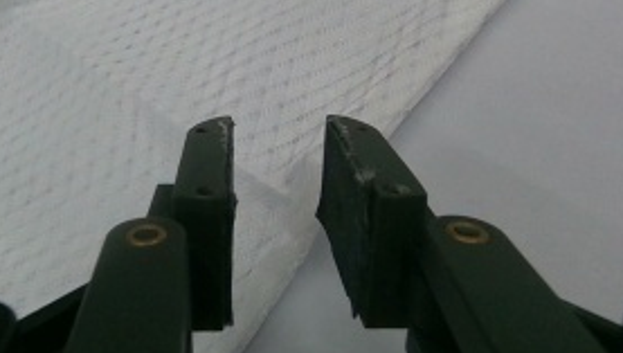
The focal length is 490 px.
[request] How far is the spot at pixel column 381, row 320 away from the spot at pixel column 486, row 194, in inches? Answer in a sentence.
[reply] The vector from the spot at pixel column 381, row 320 to the spot at pixel column 486, row 194 has a length of 2.4 in.
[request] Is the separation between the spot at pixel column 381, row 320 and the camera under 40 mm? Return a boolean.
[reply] False
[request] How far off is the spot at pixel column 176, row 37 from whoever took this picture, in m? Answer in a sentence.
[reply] Along the camera's viewing axis, the spot at pixel column 176, row 37 is 0.158 m out.
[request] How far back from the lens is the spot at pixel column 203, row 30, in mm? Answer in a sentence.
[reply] The spot at pixel column 203, row 30 appears at a camera distance of 158 mm.
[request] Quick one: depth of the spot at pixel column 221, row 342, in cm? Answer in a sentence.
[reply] The estimated depth of the spot at pixel column 221, row 342 from the camera is 12.2 cm.
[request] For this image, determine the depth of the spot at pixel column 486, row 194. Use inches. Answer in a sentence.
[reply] The estimated depth of the spot at pixel column 486, row 194 from the camera is 5.1 in.
